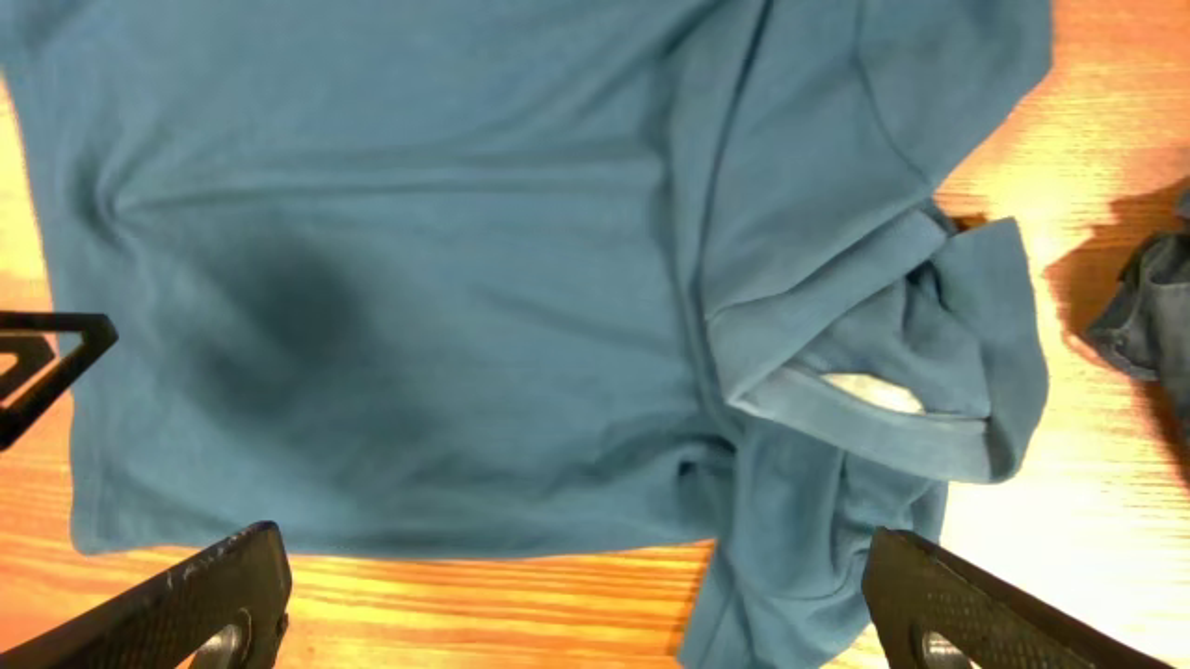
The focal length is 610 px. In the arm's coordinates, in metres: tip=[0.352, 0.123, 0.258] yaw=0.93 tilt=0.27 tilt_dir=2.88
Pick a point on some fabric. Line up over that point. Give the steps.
Fabric: pixel (486, 242)
Spot straight below the gripper: (636, 311)
Offset right in the image ≈ -0.090 m
Offset up in the image ≈ 0.039 m
Image right, in the arm's axes = (cos(yaw), sin(yaw)) = (cos(0.93), sin(0.93)) = (0.598, 0.802)
Image up, in the arm's axes = (-sin(yaw), cos(yaw)) = (-0.802, 0.598)
Move = offset right × image right + offset up × image up = -0.090 × (0.598, 0.802) + 0.039 × (-0.802, 0.598) = (-0.085, -0.049) m
New position = tip + move = (0.352, 0.123) + (-0.085, -0.049) = (0.267, 0.074) m
Length of the move = √((-0.085)² + (-0.049)²) = 0.098 m
Lined up already (within 0.02 m)? 0.098 ≥ 0.02, so no
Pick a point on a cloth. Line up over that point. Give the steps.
Cloth: pixel (1138, 341)
Spot straight below the gripper: (636, 311)
Offset right in the image ≈ 0.252 m
Offset up in the image ≈ -0.003 m
Image right, in the arm's axes = (cos(yaw), sin(yaw)) = (cos(0.93), sin(0.93)) = (0.598, 0.802)
Image up, in the arm's axes = (-sin(yaw), cos(yaw)) = (-0.802, 0.598)
Move = offset right × image right + offset up × image up = 0.252 × (0.598, 0.802) + (-0.003) × (-0.802, 0.598) = (0.153, 0.200) m
New position = tip + move = (0.352, 0.123) + (0.153, 0.200) = (0.505, 0.323) m
Length of the move = √(0.153² + 0.200²) = 0.252 m
Lined up already (within 0.02 m)? 0.252 ≥ 0.02, so no
